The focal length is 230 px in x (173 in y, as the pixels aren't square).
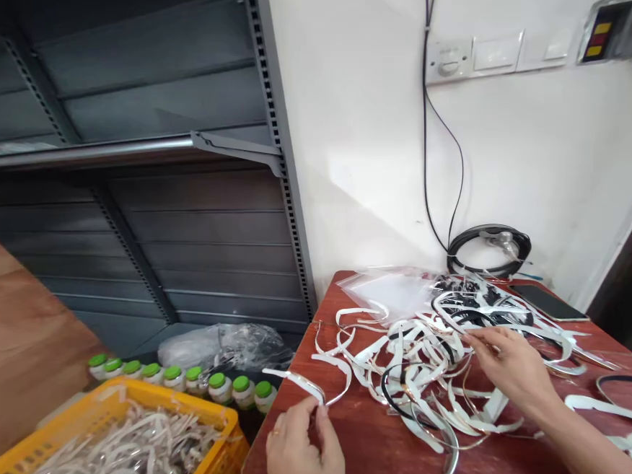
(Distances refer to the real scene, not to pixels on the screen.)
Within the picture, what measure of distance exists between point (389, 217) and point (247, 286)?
2.219 feet

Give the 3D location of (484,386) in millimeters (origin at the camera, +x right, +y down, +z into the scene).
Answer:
(262, 308, 335)

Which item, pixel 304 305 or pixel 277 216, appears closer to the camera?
pixel 277 216

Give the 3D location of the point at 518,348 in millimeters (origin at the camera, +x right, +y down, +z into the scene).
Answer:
(263, 193, 278)

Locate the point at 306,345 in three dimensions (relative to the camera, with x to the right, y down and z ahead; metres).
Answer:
(-0.018, 0.289, 0.462)

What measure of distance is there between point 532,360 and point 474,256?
447 mm

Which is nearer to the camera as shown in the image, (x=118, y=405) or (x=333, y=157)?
(x=333, y=157)

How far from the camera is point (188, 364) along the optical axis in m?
0.856

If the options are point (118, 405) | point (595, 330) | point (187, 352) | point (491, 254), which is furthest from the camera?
point (187, 352)

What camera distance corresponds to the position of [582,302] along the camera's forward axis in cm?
55.4

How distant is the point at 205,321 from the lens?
1.140 m

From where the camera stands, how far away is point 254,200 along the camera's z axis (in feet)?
2.433

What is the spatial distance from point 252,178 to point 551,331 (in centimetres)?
86.9

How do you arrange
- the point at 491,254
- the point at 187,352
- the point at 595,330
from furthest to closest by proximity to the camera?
the point at 187,352
the point at 491,254
the point at 595,330

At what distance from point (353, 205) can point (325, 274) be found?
352 millimetres

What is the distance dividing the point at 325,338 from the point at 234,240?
566 millimetres

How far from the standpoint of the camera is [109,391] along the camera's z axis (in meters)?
0.700

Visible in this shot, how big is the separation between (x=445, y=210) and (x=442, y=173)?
130mm

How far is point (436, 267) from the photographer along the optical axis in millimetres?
692

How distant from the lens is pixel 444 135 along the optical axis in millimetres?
514

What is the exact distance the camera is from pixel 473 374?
13.58 inches

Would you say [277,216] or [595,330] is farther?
[277,216]

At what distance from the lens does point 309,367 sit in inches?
16.04
